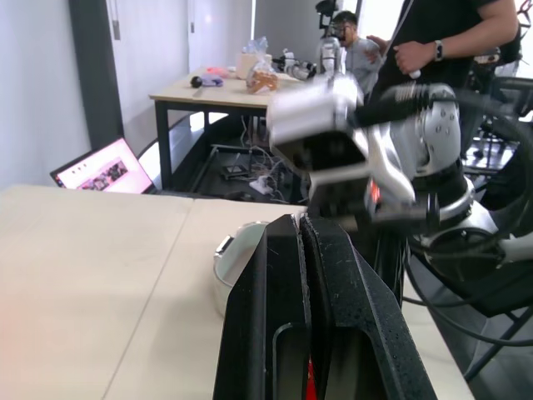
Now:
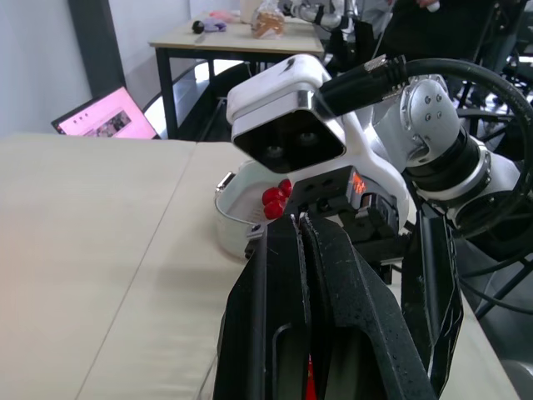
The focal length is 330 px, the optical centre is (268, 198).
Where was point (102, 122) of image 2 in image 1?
[100, 172]
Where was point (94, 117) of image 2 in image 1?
[92, 167]
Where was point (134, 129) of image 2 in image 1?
[130, 179]
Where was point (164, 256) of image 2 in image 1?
[161, 320]
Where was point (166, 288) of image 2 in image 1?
[162, 355]
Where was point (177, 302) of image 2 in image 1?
[174, 370]
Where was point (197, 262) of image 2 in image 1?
[194, 326]
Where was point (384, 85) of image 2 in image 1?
moved
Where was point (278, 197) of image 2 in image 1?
hidden
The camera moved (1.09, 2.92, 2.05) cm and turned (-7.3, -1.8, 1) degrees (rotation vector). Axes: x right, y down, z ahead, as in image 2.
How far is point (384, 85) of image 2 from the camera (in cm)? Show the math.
In image 1: it moved, so can't triangulate
Depth ~ 12.4 cm
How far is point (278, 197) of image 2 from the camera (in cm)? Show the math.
In image 1: hidden, so can't triangulate
Depth ~ 43.5 cm
